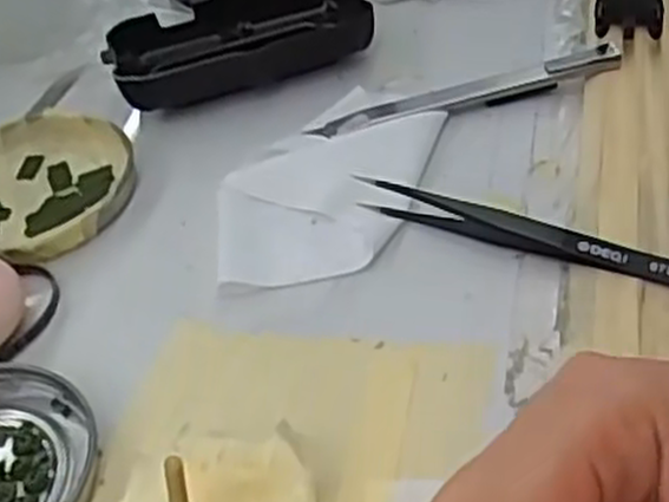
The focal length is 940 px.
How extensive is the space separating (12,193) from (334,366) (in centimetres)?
16.6

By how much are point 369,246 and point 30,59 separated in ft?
0.69

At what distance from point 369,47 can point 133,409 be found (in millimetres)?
197

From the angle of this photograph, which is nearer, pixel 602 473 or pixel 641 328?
pixel 602 473

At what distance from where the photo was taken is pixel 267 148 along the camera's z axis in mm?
387

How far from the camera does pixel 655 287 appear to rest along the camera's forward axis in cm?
30.4

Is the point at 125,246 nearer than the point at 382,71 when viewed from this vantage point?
Yes

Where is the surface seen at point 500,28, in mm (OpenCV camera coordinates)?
(79, -105, 440)

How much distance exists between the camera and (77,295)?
1.154 feet

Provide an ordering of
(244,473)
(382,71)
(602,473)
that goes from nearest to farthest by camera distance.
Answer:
(602,473) < (244,473) < (382,71)

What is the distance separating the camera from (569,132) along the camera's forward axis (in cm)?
37.2

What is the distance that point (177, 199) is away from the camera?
1.238 feet

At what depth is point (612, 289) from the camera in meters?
0.31

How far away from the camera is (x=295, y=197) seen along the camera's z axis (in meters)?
0.37

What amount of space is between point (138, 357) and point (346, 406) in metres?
0.07

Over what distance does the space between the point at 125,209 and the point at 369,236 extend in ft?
0.32

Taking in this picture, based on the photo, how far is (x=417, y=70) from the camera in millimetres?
422

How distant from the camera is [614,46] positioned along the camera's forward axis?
387mm

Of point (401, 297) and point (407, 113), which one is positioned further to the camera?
point (407, 113)

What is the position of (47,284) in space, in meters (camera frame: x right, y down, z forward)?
(-0.099, 0.011, 0.358)

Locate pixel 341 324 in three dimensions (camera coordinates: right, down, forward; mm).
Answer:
(3, 24, 319)

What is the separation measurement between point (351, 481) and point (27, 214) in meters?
0.18

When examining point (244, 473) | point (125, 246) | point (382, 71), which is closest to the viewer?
point (244, 473)
